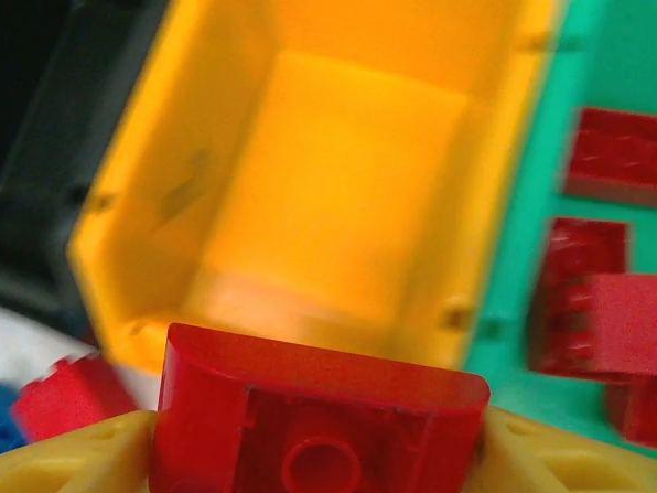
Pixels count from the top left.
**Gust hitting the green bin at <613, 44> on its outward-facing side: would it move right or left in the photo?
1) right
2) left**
2

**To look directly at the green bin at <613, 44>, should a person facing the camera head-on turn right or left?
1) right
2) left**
2

